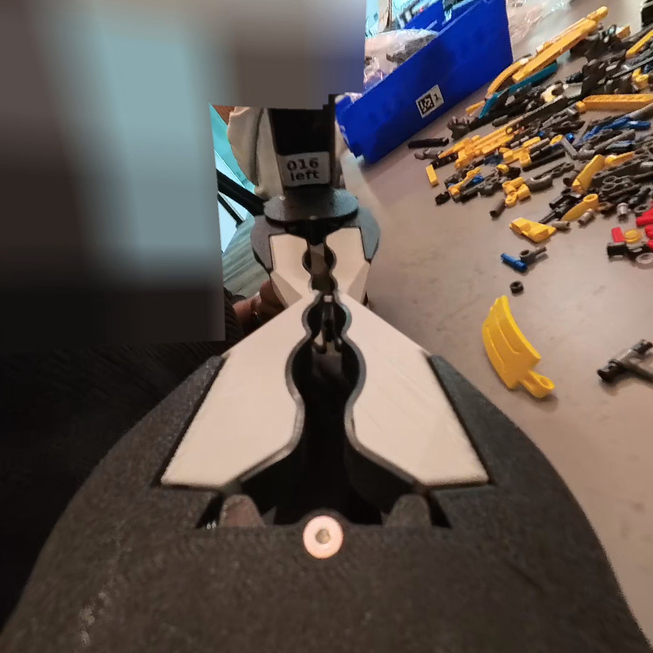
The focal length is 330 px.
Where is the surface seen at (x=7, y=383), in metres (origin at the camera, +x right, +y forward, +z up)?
(-0.144, 0.154, -0.026)

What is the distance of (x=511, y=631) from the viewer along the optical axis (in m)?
0.042

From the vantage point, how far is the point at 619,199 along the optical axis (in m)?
0.208

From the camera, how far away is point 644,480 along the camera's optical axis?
0.119 meters

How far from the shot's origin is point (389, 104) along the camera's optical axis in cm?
54.6

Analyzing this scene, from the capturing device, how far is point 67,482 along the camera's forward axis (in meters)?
0.160

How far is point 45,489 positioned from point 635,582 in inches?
9.07

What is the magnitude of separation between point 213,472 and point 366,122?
24.69 inches

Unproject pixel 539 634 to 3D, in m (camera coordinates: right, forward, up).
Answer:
(0.027, 0.042, -0.039)

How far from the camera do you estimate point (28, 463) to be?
0.497 feet

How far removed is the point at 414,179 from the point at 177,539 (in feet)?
1.569

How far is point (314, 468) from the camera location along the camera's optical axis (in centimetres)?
23.0

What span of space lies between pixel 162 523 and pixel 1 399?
5.84 inches

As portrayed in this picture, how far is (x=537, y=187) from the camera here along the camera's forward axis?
0.881 ft

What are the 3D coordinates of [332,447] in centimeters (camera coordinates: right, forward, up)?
(0.5, 23.6, -8.6)

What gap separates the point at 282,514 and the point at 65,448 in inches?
5.10

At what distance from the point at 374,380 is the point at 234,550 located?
50 millimetres

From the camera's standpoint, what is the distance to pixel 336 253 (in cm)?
21.7
